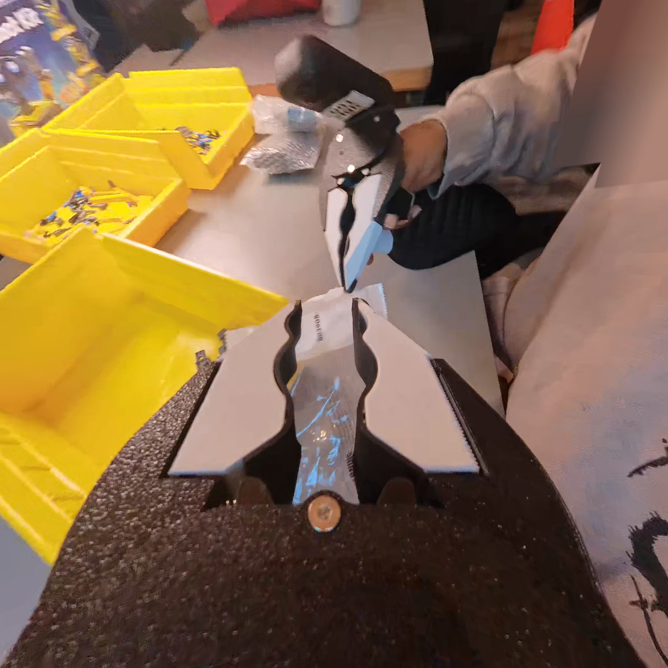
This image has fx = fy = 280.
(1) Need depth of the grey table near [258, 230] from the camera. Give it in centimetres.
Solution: ~43.7 centimeters
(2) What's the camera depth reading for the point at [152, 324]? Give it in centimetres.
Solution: ~36.9 centimeters
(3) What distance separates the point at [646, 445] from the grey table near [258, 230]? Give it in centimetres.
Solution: ~46.0 centimeters
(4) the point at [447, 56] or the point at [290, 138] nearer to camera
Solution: the point at [290, 138]
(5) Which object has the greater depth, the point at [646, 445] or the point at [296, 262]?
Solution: the point at [296, 262]
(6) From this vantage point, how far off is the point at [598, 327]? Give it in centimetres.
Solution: ~18.5 centimeters
